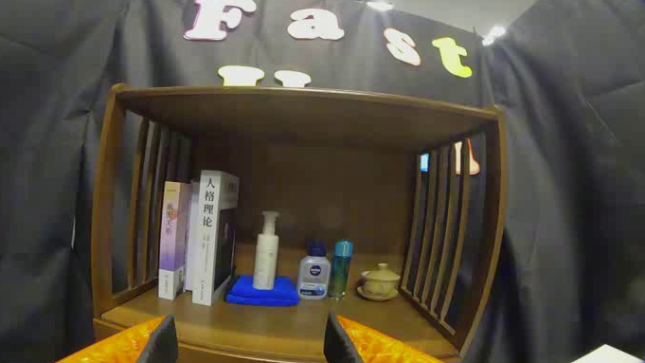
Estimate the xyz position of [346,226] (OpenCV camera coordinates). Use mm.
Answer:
(57, 117, 714)

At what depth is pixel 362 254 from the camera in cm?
70.8

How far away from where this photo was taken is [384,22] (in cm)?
156.4

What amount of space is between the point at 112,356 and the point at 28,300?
3.159ft

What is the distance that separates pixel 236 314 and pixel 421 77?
152.2 centimetres

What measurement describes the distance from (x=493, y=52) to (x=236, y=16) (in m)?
1.55

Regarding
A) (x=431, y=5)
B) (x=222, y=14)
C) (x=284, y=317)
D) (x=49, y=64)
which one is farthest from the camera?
(x=431, y=5)

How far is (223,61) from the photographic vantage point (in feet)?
4.34

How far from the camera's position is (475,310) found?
36.4cm

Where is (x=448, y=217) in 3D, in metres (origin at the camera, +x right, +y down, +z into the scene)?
(0.234, 0.071, 0.535)

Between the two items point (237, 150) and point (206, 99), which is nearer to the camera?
point (206, 99)

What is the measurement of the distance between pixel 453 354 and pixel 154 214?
58.1 centimetres

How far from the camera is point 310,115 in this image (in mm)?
479

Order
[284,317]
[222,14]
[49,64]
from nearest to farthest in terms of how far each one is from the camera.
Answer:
[284,317] → [49,64] → [222,14]

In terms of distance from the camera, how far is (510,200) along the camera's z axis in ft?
3.53

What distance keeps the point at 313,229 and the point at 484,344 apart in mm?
989

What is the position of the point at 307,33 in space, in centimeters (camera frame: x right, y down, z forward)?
(-4.1, -88.3, 145.2)

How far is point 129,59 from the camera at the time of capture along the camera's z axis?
3.533ft

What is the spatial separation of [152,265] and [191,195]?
0.18 metres

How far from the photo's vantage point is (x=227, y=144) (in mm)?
718

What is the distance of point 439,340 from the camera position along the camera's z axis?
1.332ft

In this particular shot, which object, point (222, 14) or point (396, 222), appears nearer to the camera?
point (396, 222)

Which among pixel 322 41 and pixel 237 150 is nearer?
pixel 237 150
